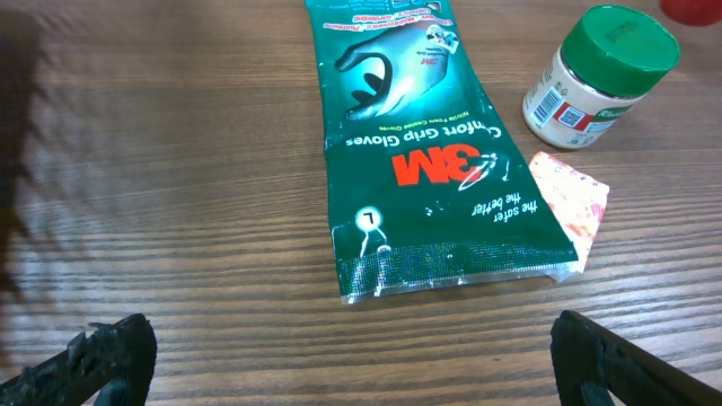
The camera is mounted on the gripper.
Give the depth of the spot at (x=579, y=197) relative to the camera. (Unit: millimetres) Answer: 241
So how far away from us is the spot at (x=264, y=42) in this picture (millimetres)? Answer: 318
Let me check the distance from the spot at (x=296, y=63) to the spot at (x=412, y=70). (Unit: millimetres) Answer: 99
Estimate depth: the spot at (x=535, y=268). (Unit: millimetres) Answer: 215
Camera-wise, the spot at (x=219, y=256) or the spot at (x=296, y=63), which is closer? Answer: spot at (x=219, y=256)
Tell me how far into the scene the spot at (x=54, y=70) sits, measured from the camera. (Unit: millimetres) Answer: 279
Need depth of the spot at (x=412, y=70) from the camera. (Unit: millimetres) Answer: 290
